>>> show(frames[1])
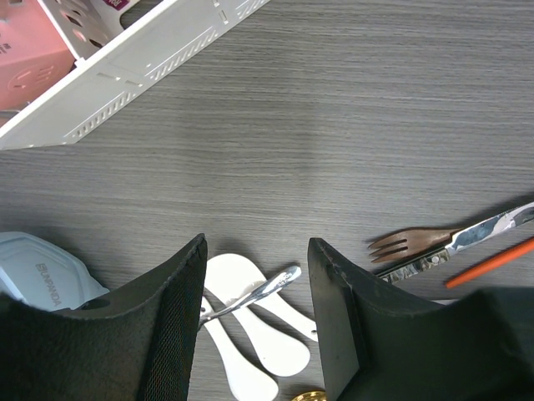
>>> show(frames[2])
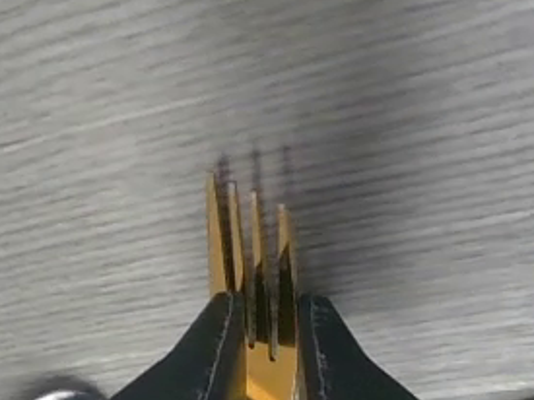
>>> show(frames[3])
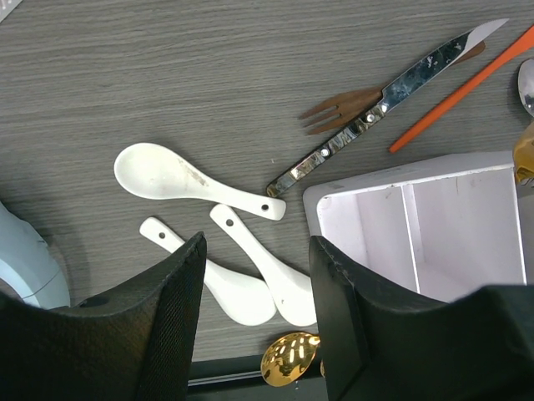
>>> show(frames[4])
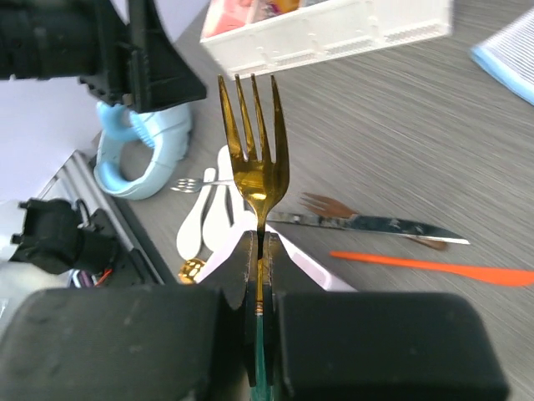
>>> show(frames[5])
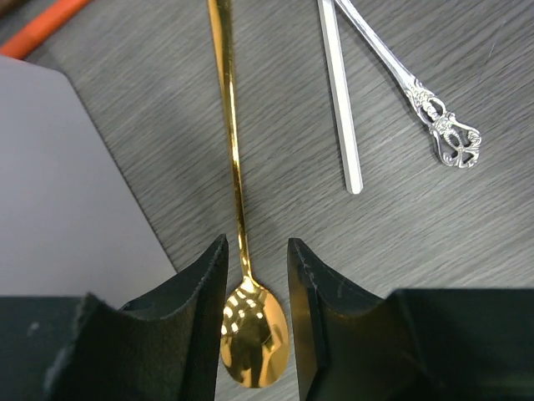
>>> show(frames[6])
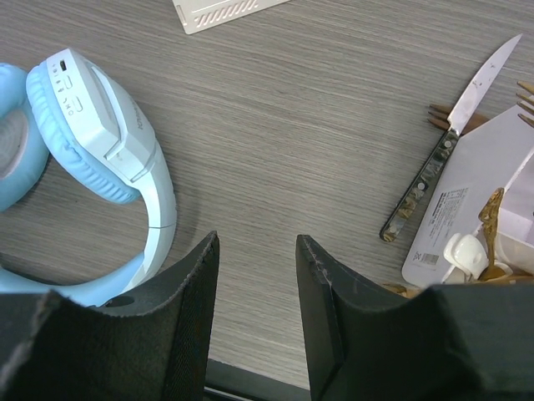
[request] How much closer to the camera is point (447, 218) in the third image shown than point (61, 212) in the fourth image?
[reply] 7.9 inches
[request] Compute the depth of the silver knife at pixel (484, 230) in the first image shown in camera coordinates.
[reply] ~10.6 inches
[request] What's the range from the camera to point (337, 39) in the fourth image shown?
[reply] ~17.0 inches
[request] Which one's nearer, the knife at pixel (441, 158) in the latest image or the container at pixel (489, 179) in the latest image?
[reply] The container
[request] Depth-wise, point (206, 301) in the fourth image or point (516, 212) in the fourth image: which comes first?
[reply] Point (206, 301) in the fourth image
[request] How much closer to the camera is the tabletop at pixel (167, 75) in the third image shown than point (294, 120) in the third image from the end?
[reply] 7.8 inches
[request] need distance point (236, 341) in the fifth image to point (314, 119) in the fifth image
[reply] ~4.9 inches
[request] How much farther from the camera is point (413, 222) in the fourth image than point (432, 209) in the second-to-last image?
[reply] 6.2 inches
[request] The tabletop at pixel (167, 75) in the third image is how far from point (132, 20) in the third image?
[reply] ~1.9 inches
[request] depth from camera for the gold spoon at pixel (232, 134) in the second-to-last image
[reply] ~6.5 inches
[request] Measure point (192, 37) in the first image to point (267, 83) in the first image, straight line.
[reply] ~2.6 inches
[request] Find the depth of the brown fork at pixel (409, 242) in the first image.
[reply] ~11.0 inches
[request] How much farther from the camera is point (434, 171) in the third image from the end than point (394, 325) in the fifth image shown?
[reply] 12.0 inches
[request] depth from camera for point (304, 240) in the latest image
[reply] ~5.4 inches
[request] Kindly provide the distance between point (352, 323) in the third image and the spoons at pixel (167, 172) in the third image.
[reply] ~8.4 inches
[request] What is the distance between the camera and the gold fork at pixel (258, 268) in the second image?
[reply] ~5.8 inches
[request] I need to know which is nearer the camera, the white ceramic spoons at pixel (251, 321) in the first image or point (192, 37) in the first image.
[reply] Point (192, 37) in the first image
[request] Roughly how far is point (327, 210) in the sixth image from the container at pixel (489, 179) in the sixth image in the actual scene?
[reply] ~4.9 inches
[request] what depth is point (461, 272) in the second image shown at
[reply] ~5.6 inches
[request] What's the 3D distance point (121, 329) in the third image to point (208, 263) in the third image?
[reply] ~8.6 inches
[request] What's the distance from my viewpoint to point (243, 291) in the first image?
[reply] ~11.4 inches
